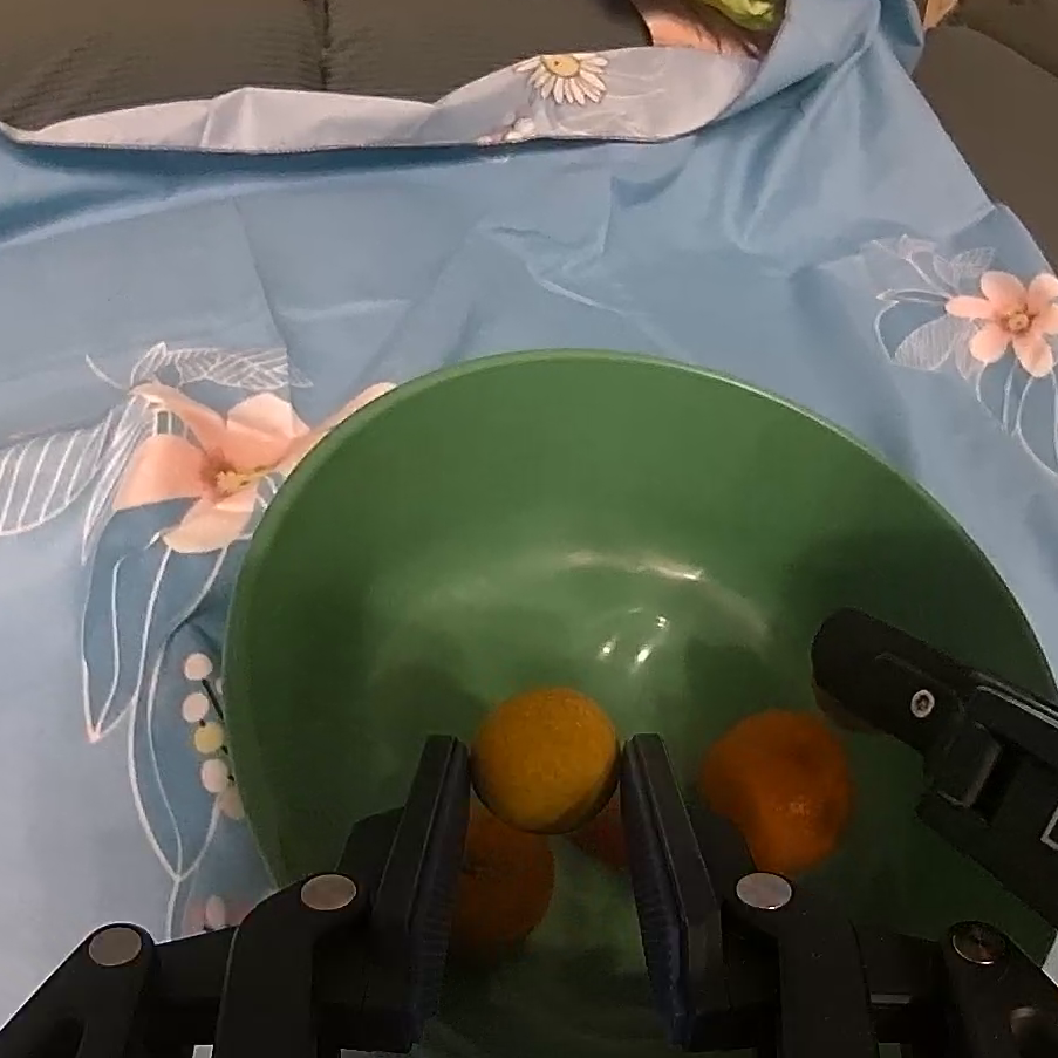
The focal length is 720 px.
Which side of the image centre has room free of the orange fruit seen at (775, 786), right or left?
left
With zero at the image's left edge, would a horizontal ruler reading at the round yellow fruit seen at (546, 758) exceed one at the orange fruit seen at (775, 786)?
no
